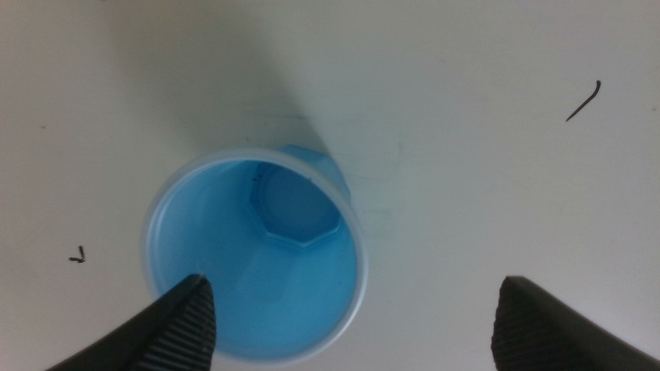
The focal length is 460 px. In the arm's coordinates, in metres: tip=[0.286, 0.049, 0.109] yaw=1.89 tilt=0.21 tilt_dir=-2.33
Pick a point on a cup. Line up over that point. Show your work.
Cup: pixel (256, 257)
Where the gripper would land: (363, 221)
Gap right in the image ≈ -0.046 m
Gap up in the image ≈ -0.011 m
Image right, in the arm's axes = (cos(yaw), sin(yaw)) = (cos(1.89), sin(1.89)) = (-0.314, 0.949)
Image up, in the arm's axes = (-sin(yaw), cos(yaw)) = (-0.949, -0.314)
Move = gap right · image right + gap up · image up = -0.046 · (-0.314, 0.949) + (-0.011) · (-0.949, -0.314) = (0.025, -0.040) m
New position = tip + move = (0.286, 0.049) + (0.025, -0.040) = (0.311, 0.009) m
Length of the move = √(0.025² + (-0.040)²) = 0.047 m
Lined up already (within 0.02 m)? 0.047 ≥ 0.02, so no
